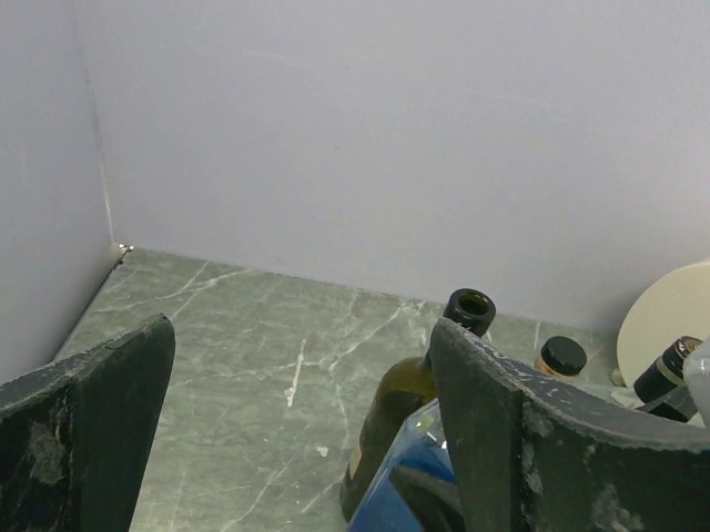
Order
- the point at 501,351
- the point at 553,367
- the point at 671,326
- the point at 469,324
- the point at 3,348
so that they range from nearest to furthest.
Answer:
1. the point at 469,324
2. the point at 553,367
3. the point at 3,348
4. the point at 671,326
5. the point at 501,351

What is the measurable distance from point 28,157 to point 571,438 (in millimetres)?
566

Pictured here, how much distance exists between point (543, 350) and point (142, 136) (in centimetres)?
54.1

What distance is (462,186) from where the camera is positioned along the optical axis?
0.628 metres

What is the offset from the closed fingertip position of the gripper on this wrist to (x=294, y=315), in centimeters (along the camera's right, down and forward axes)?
(-6.7, 5.0, 51.2)

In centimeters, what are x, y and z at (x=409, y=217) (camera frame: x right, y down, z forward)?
(7.4, -6.5, 65.9)

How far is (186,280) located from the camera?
0.673 meters

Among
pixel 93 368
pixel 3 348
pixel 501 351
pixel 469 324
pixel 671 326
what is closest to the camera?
pixel 93 368

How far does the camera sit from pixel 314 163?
2.034ft

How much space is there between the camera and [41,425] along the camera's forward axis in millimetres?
71

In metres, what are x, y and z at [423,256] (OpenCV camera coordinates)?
(0.096, -0.013, 0.694)

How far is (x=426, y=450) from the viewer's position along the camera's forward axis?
0.246 metres

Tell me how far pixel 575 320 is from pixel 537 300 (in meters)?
0.073

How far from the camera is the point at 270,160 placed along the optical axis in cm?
62.1

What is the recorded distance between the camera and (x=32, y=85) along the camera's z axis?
465mm

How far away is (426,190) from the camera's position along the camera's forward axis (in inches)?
24.96

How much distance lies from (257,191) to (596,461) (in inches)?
24.36

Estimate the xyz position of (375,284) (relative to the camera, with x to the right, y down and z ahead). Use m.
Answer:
(0.030, 0.028, 0.727)

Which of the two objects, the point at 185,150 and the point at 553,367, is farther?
the point at 185,150

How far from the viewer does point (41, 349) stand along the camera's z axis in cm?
54.7

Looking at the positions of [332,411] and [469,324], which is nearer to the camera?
[469,324]

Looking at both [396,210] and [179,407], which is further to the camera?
[396,210]

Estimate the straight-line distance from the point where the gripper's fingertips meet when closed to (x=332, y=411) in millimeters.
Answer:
439

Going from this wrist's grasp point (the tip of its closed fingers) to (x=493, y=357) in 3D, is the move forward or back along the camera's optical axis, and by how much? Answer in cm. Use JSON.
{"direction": "back", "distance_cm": 3.8}

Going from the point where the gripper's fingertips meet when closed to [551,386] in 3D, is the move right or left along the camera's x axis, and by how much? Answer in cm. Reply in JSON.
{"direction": "right", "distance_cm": 5.5}

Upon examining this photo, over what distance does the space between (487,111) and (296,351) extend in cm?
37.4

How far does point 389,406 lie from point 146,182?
1.589ft
